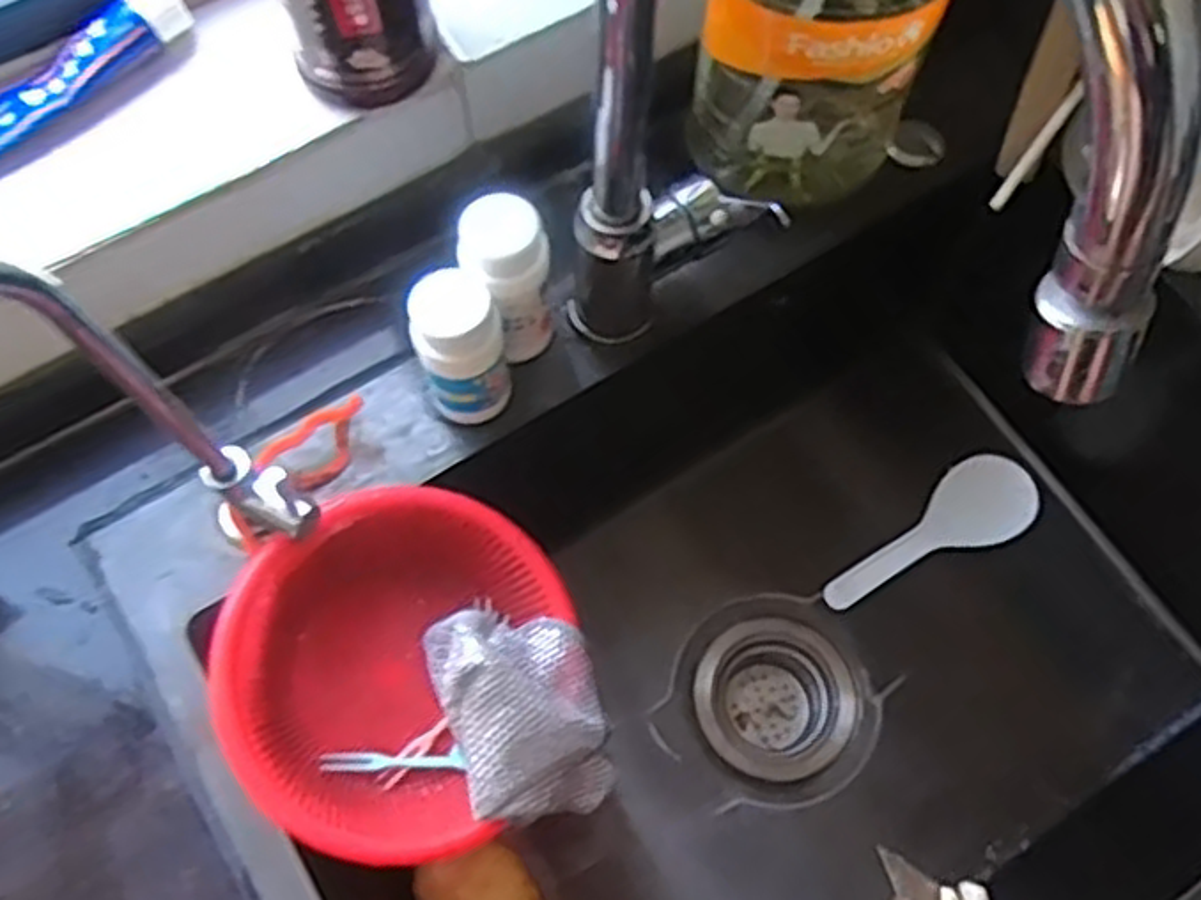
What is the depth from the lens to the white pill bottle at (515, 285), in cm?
52.8
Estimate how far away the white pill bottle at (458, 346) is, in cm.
52.1
